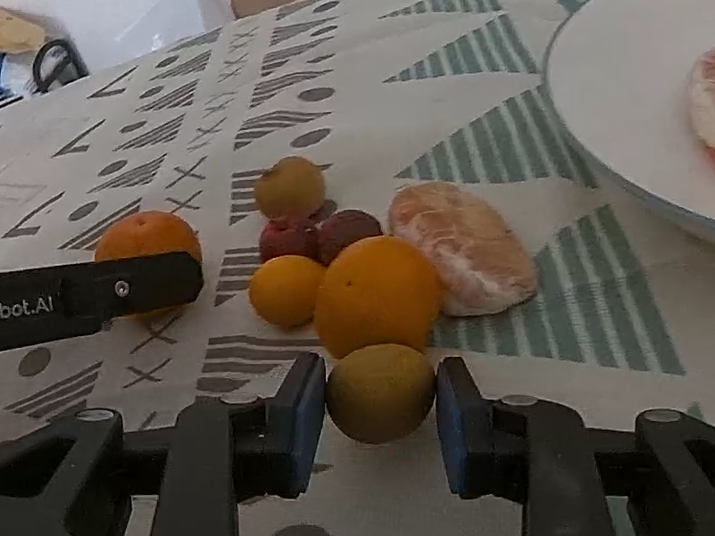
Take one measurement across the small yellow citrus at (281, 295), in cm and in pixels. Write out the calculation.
True span ≈ 2.4 cm
Opposite edges: (274, 326), (292, 255)
Span in pixels = √((292 − 274)² + (326 − 255)²) = 73 px
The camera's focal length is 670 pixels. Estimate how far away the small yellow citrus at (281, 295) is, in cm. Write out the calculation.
Depth = focal length × true span ÷ span in pixels = 670 × 2.4 ÷ 73 = 22.0 cm
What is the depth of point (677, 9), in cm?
26.1
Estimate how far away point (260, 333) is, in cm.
22.3
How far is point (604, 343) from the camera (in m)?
0.18
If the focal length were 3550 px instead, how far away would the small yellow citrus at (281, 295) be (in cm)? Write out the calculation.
Depth = focal length × true span ÷ span in pixels = 3550 × 2.4 ÷ 73 = 116.7 cm
